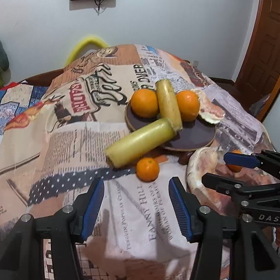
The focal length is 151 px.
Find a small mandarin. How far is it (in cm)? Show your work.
Position in the image: (148, 169)
Edges: (147, 157), (147, 181)
Apparent size = 181 - 157 = 24 px
True size ≈ 3.4 cm
Depth = focal length · true size / apparent size = 151 · 3.4 / 24 = 21.4 cm
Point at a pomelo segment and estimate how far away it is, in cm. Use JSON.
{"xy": [210, 110], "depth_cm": 30.2}
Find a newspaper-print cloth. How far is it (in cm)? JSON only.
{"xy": [141, 219], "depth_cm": 16.7}
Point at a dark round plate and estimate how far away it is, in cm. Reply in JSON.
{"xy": [187, 138], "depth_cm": 27.9}
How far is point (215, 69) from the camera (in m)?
1.778
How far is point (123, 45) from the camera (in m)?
0.599
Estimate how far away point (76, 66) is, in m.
0.550
